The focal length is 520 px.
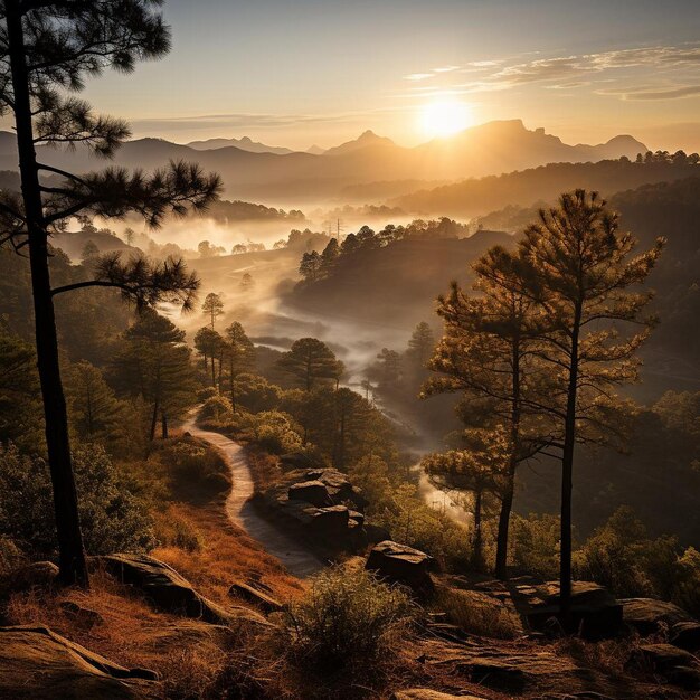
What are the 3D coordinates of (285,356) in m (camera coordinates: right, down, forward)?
(-6.64, 0.64, 53.38)

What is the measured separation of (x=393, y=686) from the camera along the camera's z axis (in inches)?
225

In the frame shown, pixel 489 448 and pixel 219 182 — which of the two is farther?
pixel 489 448

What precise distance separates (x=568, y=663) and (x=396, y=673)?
9.95 ft

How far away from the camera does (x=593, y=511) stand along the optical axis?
59.0 meters

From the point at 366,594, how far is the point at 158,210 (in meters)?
6.14

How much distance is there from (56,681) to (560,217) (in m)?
13.0

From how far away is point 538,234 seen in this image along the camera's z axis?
13.7m

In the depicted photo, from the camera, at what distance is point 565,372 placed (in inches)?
609

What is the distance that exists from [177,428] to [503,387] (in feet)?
105

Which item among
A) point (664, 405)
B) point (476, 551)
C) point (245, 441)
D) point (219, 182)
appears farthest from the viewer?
point (664, 405)

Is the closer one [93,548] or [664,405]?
[93,548]

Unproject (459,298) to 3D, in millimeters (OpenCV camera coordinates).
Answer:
(3246, -1548, 15383)

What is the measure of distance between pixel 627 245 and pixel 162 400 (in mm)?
29763

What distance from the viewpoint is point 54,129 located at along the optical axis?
8.09m

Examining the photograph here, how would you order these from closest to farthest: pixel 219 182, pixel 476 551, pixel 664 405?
1. pixel 219 182
2. pixel 476 551
3. pixel 664 405

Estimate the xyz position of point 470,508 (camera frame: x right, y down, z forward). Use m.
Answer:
(5.95, 7.83, 25.56)

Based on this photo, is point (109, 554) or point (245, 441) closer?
point (109, 554)

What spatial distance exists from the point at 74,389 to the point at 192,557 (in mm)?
15943

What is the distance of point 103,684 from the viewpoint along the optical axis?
4.63 m

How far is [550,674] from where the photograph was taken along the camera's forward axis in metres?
6.90

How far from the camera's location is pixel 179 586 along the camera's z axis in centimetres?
851

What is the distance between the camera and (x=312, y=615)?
6.17 metres
